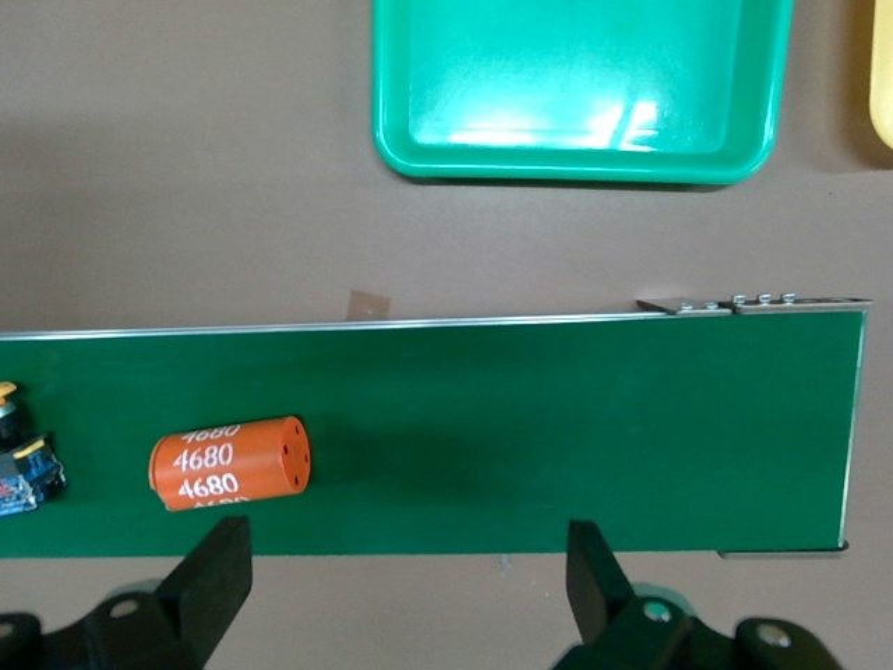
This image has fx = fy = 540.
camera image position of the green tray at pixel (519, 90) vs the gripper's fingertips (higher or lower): higher
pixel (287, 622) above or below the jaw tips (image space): below
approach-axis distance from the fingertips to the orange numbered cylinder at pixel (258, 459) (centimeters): 13
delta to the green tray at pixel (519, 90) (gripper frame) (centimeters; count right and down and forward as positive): [6, -20, 22]
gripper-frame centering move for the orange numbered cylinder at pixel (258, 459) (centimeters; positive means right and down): [-9, 2]
